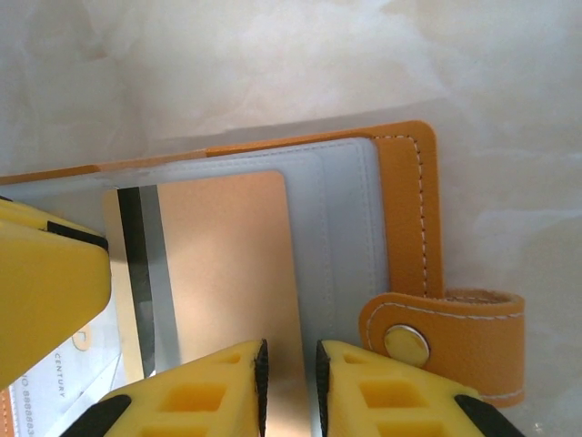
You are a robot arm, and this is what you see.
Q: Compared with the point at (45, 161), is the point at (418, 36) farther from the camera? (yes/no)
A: no
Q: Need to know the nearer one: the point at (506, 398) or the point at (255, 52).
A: point at (506, 398)
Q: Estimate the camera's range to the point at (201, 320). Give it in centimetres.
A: 9.6
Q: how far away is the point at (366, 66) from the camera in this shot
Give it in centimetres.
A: 9.0
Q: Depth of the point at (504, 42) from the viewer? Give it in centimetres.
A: 8.0
